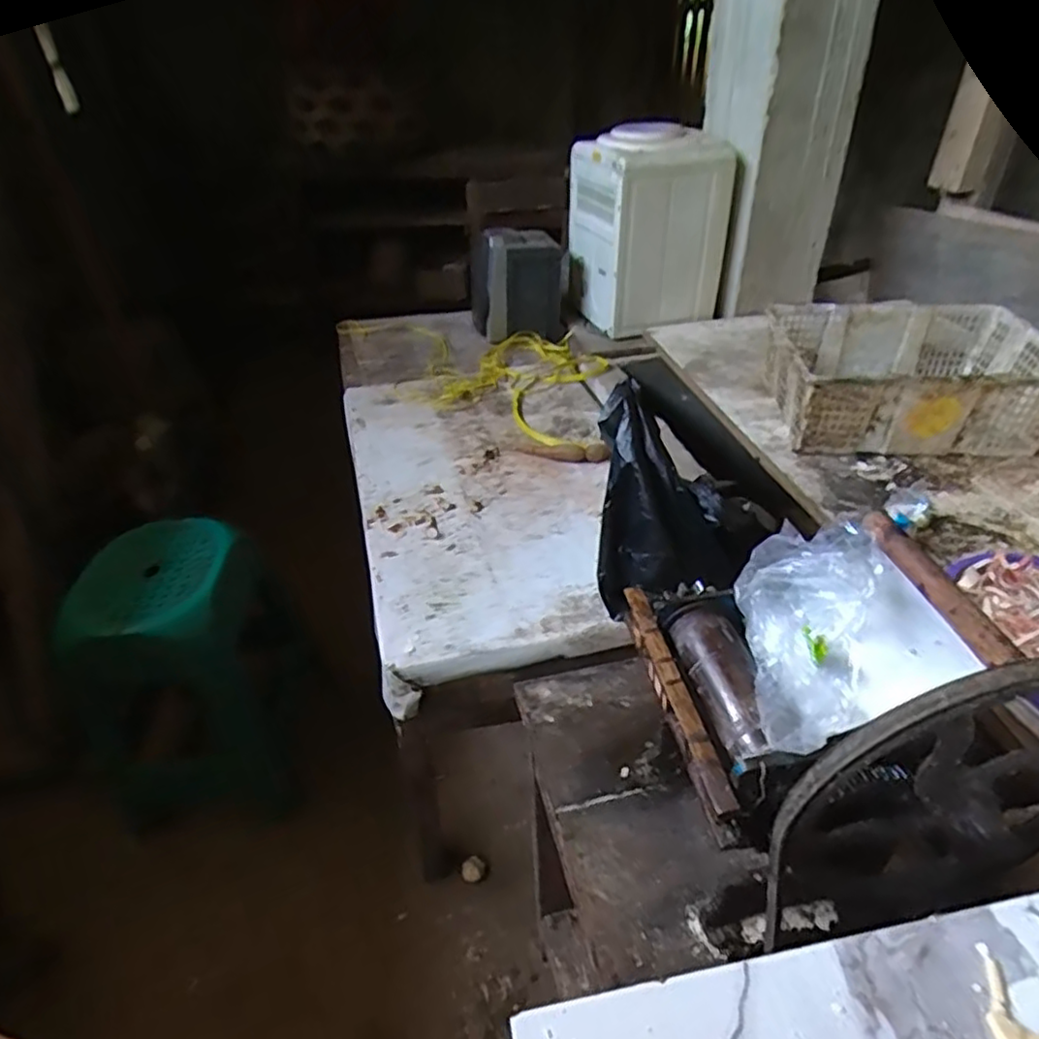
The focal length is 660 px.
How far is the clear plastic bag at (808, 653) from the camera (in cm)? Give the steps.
Opposite edges: (825, 528), (797, 753)
Real size: about 17.9 cm
Size in pixels = sqrt((825 - 797)^2 + (753 - 528)^2) = 227 px
Distance = focal length * real size / size in pixels = 660 * 17.9 / 227 = 52.0 cm
